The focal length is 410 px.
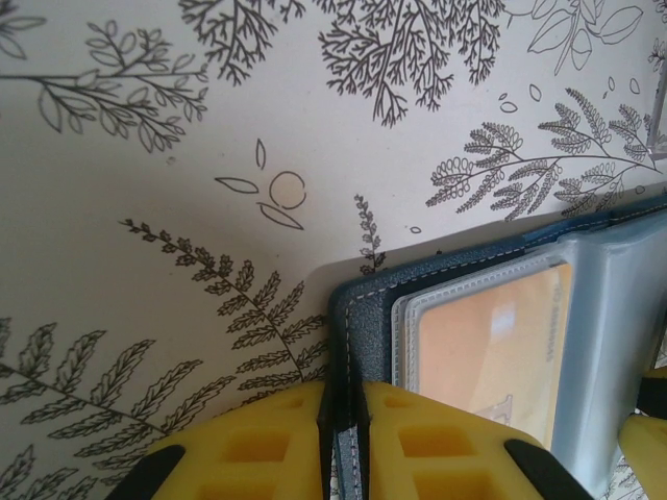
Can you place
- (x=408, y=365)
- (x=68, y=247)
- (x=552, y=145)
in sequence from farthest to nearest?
(x=552, y=145), (x=408, y=365), (x=68, y=247)

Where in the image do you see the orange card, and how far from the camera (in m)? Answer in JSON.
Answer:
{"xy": [490, 345], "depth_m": 0.102}

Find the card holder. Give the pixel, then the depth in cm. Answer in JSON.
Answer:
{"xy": [375, 313], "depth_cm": 8.9}

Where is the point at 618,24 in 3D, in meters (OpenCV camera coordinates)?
(0.079, -0.064, 0.114)

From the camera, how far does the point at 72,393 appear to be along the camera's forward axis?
0.067 metres

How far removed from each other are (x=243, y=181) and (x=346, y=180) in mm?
21

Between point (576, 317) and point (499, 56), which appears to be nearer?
point (499, 56)

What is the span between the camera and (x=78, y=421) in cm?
6.8

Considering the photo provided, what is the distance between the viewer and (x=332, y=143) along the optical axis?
0.079m

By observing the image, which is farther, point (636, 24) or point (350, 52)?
point (636, 24)

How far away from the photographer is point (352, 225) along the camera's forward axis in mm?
86

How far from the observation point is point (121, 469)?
0.074 meters

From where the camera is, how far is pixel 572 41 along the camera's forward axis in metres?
0.106

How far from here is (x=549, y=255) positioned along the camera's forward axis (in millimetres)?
108

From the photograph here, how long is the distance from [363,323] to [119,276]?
48 mm

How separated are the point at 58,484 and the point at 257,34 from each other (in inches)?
3.31

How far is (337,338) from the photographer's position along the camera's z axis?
0.284 ft

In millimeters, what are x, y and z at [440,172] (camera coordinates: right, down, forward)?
(24, -18, 94)
